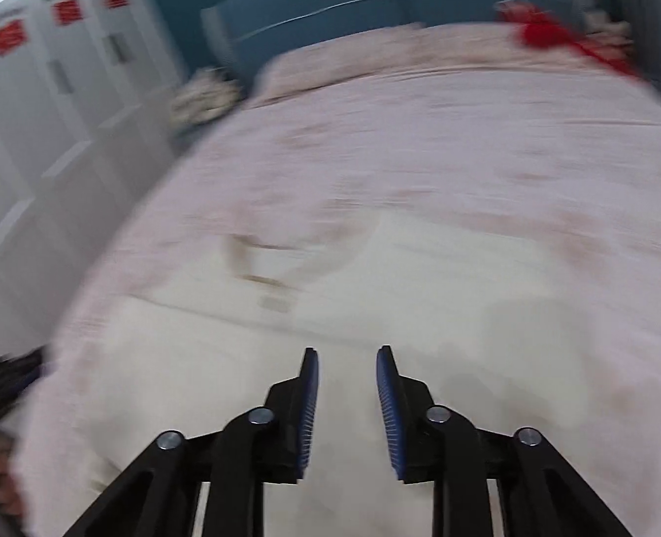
(1) How far is the spot at pixel <503, 251> from where the picture was taken?
A. 26.1 centimeters
B. 66.5 centimeters
C. 16.3 centimeters
D. 41.6 centimeters
Solution: A. 26.1 centimeters
(2) Distance from camera to the spot at pixel <144, 138>: does it exceed 200 centimeters?
A. No
B. Yes
Solution: A. No
(3) Tell me how far into the scene the spot at pixel <133, 142> sits, measured from the camera.
A. 181.2 centimeters
B. 83.0 centimeters
C. 267.7 centimeters
D. 122.7 centimeters
Solution: D. 122.7 centimeters
(4) Need the closer of the spot at pixel <294, 73> and the spot at pixel <547, 348> to the camera.
A. the spot at pixel <547, 348>
B. the spot at pixel <294, 73>
Solution: A. the spot at pixel <547, 348>
(5) what depth is the spot at pixel <172, 392> at
A. 12.6 centimeters
B. 26.6 centimeters
Solution: B. 26.6 centimeters
(6) what is distance of the spot at pixel <424, 331> to the camera
A. 15.2 centimeters
B. 23.3 centimeters
Solution: B. 23.3 centimeters
